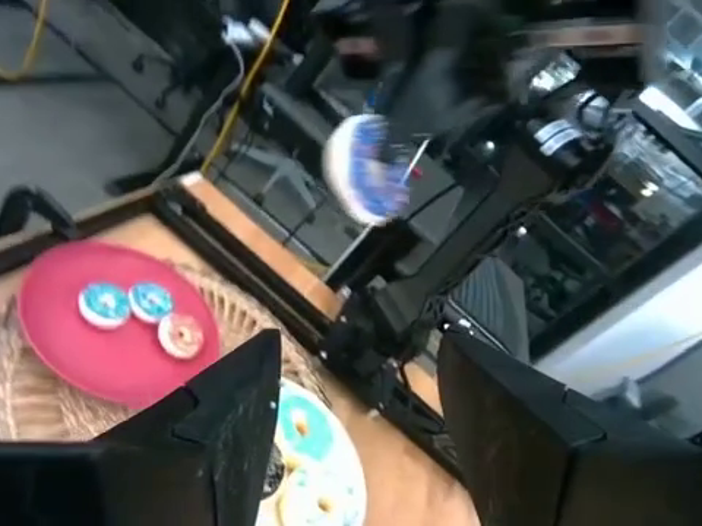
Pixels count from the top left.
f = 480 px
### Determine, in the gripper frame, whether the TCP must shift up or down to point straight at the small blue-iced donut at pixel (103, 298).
In the gripper frame, the vertical direction toward the small blue-iced donut at pixel (103, 298) is down.

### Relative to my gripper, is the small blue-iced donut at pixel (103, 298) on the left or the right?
Compared with the jaws, the small blue-iced donut at pixel (103, 298) is off to the left.

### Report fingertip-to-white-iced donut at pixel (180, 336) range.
The distance from the fingertips to the white-iced donut at pixel (180, 336) is 16.6 in.

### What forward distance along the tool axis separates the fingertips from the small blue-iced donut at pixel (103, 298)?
In the gripper's forward direction, the gap from the tips to the small blue-iced donut at pixel (103, 298) measures 12.9 in.

